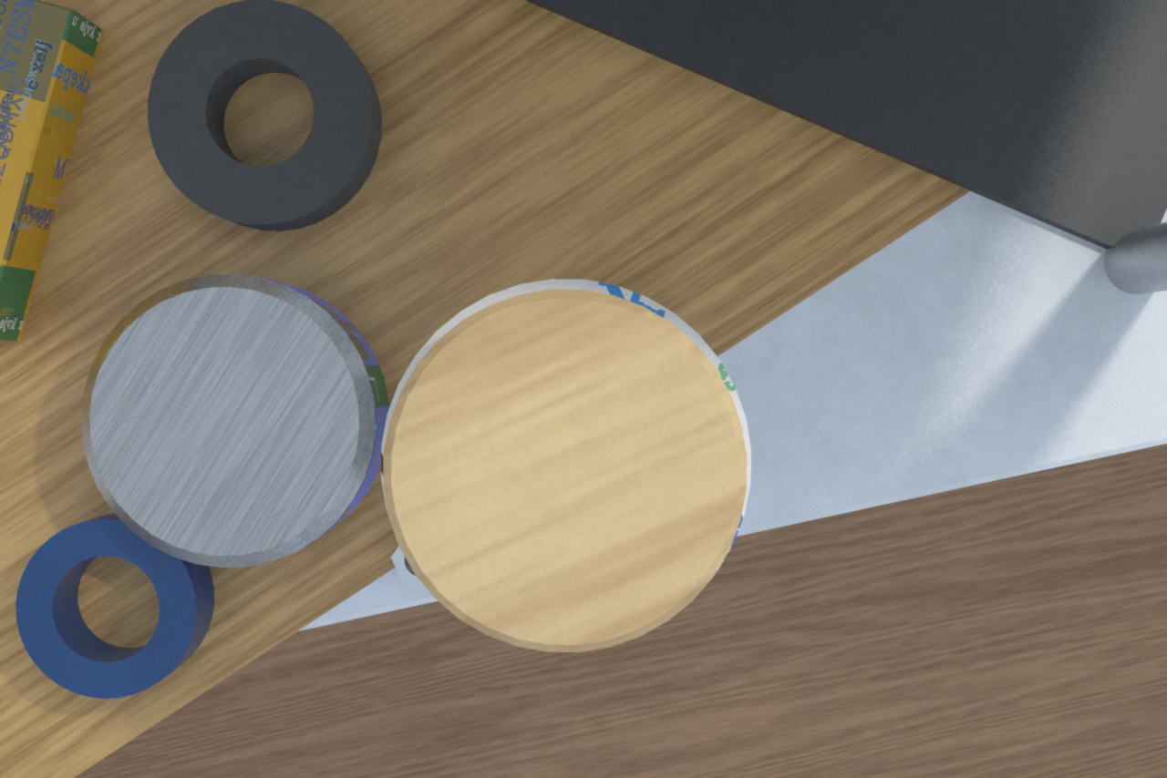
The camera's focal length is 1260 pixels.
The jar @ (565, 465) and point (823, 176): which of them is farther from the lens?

point (823, 176)

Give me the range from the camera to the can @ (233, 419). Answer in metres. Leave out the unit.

0.359

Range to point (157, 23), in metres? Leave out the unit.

0.391

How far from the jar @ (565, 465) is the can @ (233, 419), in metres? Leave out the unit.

0.137

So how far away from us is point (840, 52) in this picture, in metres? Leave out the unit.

0.386

